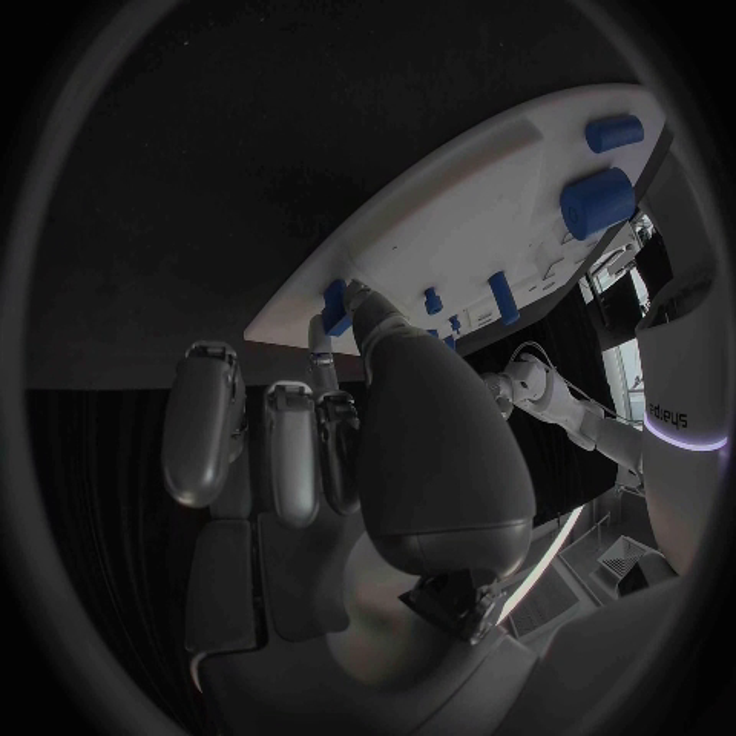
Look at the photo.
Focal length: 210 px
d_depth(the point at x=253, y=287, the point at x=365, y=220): 1.0 inches.
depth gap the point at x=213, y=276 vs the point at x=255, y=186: 1.2 inches.
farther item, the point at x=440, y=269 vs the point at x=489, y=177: The point at x=440, y=269.
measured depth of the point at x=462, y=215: 3.4 inches.
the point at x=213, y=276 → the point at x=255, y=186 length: 2.2 inches.
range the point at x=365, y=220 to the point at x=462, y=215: 2.0 inches.
